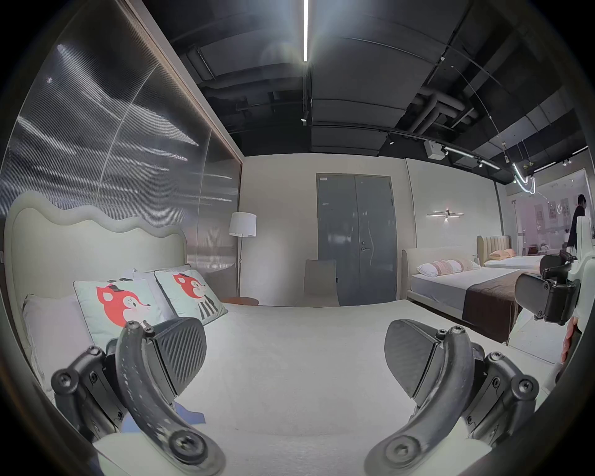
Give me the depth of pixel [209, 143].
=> Around 1.88 m
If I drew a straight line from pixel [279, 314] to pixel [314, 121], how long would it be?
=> Around 2.47 m
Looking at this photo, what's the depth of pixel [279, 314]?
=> Around 1.15 m
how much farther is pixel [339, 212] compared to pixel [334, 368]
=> Around 2.41 m
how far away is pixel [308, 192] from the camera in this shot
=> Around 2.98 m
